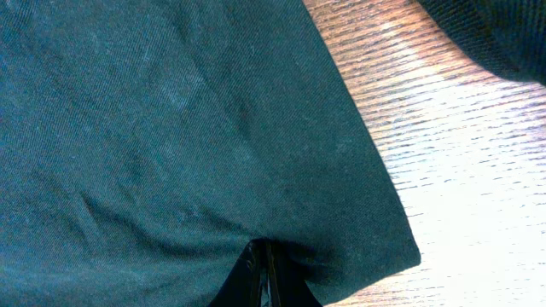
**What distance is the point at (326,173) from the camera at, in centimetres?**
8.9 centimetres

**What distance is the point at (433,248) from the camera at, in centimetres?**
9.9 centimetres

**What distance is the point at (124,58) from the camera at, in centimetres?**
8.4 centimetres

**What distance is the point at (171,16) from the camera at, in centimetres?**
7.9 centimetres

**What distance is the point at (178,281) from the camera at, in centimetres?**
11.1 centimetres

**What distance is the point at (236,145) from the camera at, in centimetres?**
8.9 centimetres

